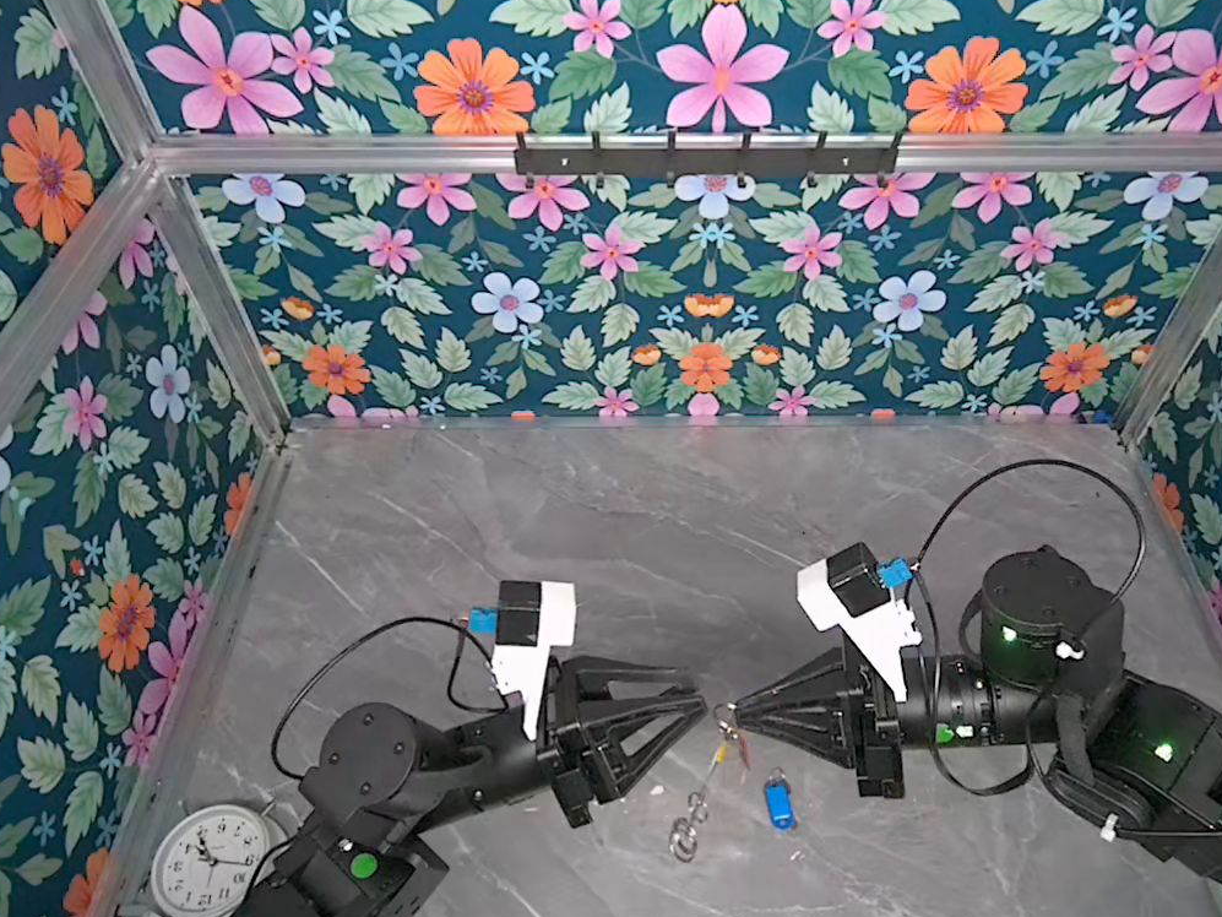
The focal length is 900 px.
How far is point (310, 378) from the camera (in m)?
1.214
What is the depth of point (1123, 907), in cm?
83.9
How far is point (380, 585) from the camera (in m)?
1.074
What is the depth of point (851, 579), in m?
0.510
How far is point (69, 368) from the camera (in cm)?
86.2
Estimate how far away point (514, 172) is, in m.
0.940
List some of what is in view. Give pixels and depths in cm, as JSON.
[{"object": "white alarm clock", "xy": [206, 857], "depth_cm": 82.6}]
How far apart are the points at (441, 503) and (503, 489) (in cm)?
7.9
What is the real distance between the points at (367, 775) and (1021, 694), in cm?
37.8
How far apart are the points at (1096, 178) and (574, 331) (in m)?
0.632
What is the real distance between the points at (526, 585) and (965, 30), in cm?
70.7
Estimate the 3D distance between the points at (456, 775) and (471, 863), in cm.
42.7
